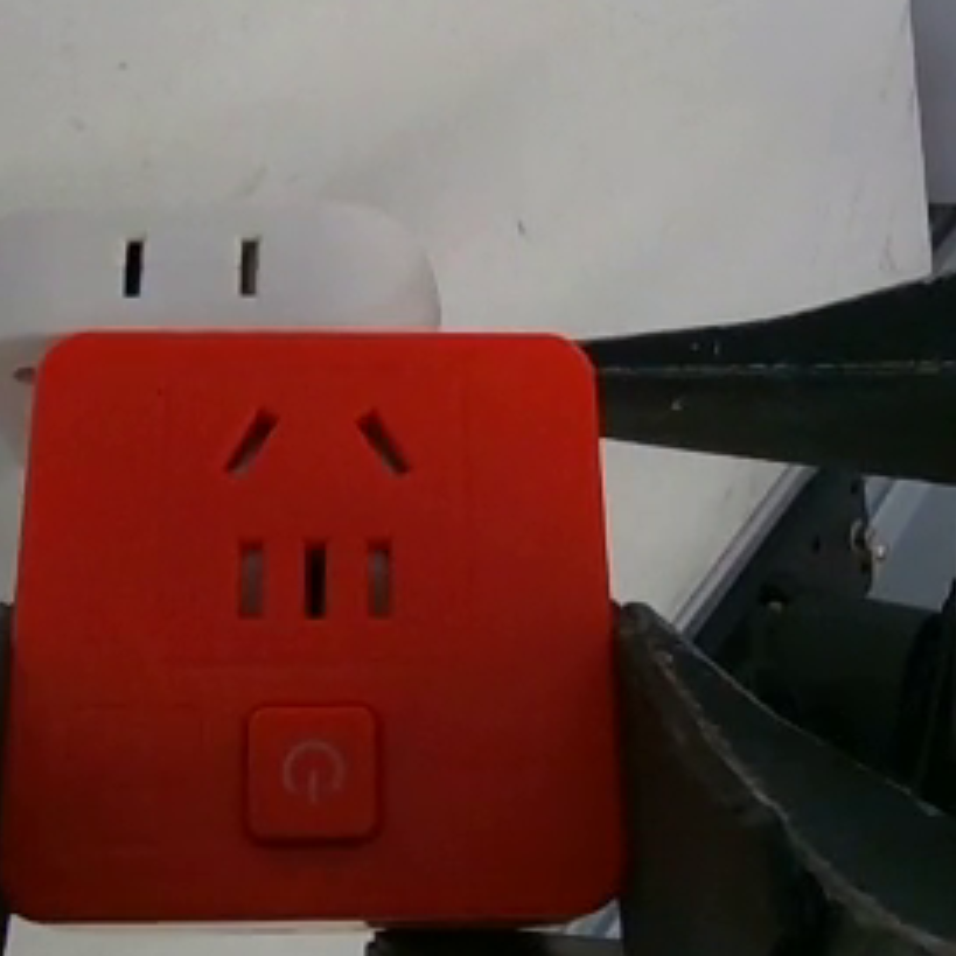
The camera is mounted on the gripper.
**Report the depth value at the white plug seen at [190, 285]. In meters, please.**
0.150 meters

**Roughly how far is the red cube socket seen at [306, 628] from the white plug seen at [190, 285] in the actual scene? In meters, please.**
0.041 meters

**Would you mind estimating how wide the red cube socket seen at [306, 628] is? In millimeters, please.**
58 millimeters

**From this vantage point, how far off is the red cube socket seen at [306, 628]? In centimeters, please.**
13.4 centimeters

